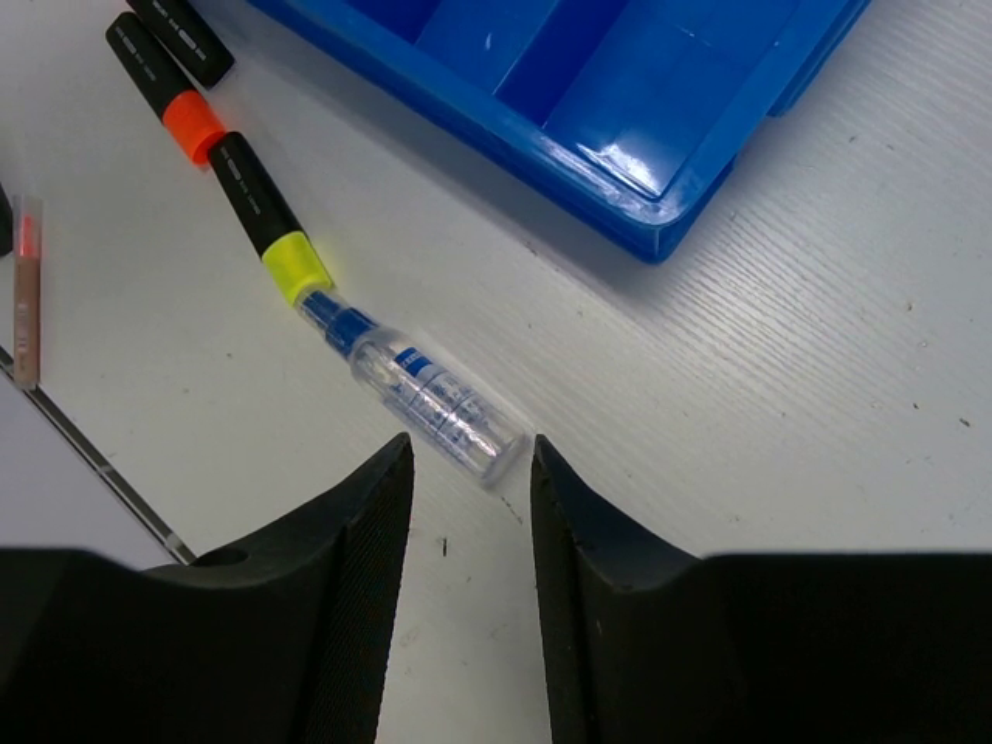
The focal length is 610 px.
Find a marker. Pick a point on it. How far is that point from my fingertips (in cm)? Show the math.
Where the fingertips would meet: pixel (470, 449), depth ≈ 14.9 cm
Marker: pixel (163, 84), depth ≈ 33.4 cm
Ahead = object depth - fingertip depth = 33.4 - 14.9 = 18.5 cm
Right of the fingertips ≈ -17.9 cm
Down from the fingertips ≈ -18.2 cm
Total distance = √(ahead² + right² + down²) = √(18.5² + (-17.9)² + (-18.2)²) = 31.5 cm
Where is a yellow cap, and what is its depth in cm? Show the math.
Location: (295, 264)
Edge pixels: (276, 280), (317, 255)
Span in pixels = √((317 - 276)² + (280 - 255)²) = 48 px
True span ≈ 2.5 cm
Depth = focal length × true span / span in pixels = 610 × 2.5 / 48 = 31.8 cm
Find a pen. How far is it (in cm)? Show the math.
Location: (25, 205)
Edge pixels: (27, 197), (27, 388)
Span in pixels = 388 - 197 = 191 px
True span ≈ 12.0 cm
Depth = focal length × true span / span in pixels = 610 × 12.0 / 191 = 38.3 cm
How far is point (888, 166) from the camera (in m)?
0.25
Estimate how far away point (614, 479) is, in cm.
28.0
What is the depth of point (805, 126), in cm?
26.2
